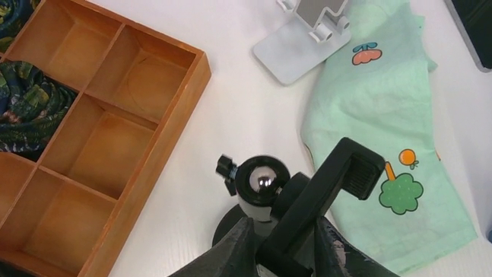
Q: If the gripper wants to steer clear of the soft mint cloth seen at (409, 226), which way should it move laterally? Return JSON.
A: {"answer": "left"}
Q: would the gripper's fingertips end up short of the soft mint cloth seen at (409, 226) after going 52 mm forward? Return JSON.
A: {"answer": true}
